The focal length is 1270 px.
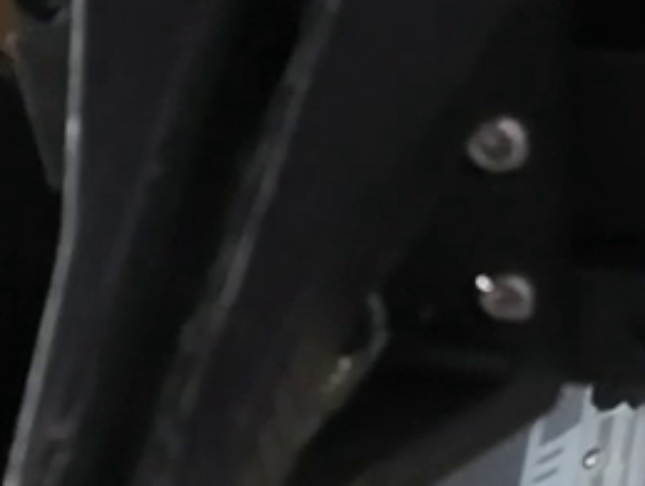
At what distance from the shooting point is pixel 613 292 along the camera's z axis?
0.153 metres

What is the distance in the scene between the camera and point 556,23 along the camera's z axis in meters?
0.127

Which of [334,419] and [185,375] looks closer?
[185,375]

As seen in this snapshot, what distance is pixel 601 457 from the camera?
0.538 m

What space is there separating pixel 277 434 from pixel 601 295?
0.196 feet

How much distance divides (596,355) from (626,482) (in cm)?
37.5

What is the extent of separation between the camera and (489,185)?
0.437ft

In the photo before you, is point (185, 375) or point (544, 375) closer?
point (185, 375)

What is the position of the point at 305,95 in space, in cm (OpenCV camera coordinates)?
(-0.2, -1.4, 11.9)

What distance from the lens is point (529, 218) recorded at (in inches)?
5.29

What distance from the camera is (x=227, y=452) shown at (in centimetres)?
10.2

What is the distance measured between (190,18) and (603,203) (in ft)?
0.182

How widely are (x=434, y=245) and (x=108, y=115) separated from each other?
39 mm

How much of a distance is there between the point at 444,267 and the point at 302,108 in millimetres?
32

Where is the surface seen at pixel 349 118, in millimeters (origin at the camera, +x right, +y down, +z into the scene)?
(3, -12, 117)

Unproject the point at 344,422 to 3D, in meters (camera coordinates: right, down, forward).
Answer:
(0.002, 0.019, 0.134)

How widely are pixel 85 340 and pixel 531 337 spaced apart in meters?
0.056

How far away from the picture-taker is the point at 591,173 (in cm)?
15.0

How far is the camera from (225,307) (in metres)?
0.109

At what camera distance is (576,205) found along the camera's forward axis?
0.152 m
